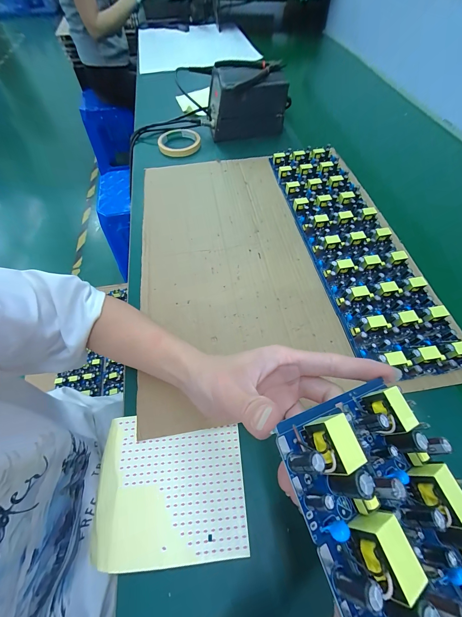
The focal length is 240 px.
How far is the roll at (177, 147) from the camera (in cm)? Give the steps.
Edges: (157, 143), (200, 143)
Physical size: about 10.1 cm
Size in the image = 200 - 157 = 43 px
Distance = focal length * physical size / size in the image = 240 * 10.1 / 43 = 56.4 cm
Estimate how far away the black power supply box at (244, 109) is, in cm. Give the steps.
Edges: (208, 102), (287, 102)
Physical size: about 17.7 cm
Size in the image = 287 - 208 = 79 px
Distance = focal length * physical size / size in the image = 240 * 17.7 / 79 = 53.8 cm
